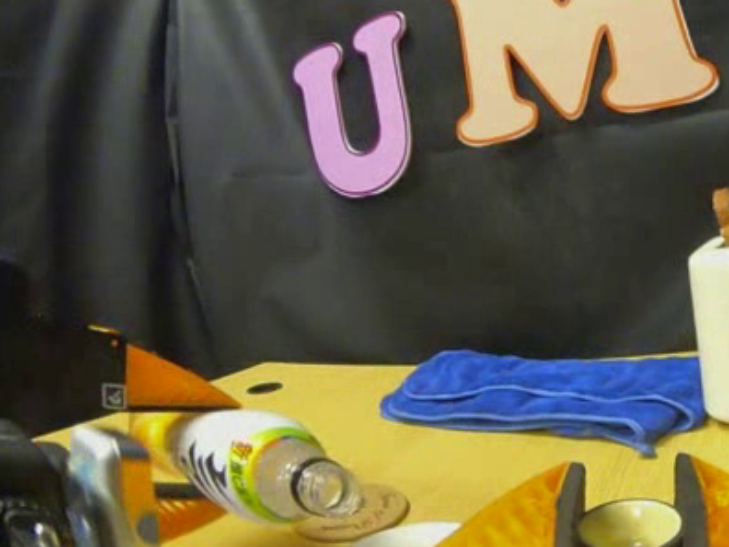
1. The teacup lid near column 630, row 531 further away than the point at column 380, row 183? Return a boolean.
false
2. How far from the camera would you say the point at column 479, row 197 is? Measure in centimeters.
About 85.9 cm from the camera.
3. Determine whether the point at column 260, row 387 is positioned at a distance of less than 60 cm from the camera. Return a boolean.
false
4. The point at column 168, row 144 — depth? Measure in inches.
The point at column 168, row 144 sits about 53.8 in away.
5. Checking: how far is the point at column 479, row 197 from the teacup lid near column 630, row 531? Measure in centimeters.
Just about 78.2 cm.
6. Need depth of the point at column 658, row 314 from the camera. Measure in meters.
Somewhere near 0.728 m.
